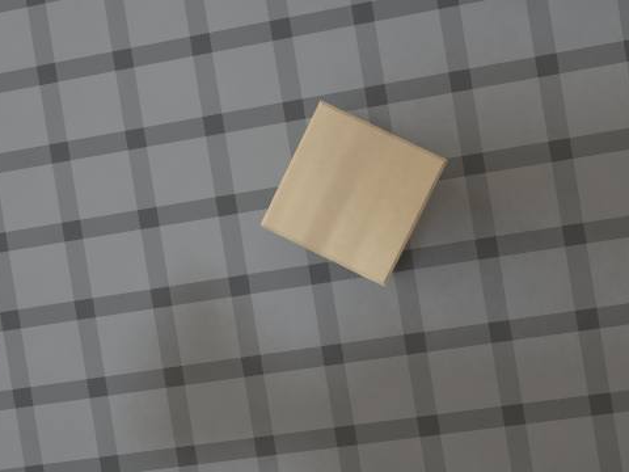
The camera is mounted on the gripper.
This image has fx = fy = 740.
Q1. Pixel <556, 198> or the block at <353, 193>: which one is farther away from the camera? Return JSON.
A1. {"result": "pixel <556, 198>"}

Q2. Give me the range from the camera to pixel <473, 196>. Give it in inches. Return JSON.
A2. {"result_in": 6.3}

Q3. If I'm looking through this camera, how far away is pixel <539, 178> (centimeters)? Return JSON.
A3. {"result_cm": 15.9}

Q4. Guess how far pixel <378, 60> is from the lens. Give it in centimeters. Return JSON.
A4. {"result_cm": 16.1}

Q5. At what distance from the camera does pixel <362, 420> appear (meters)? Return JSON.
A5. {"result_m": 0.162}

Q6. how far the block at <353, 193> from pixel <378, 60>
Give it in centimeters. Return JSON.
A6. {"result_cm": 4.0}

